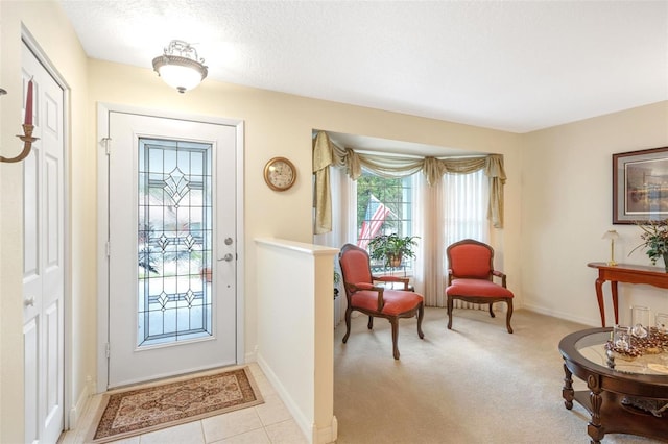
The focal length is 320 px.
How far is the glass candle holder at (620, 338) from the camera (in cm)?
204.8
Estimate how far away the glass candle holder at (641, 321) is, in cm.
337.2
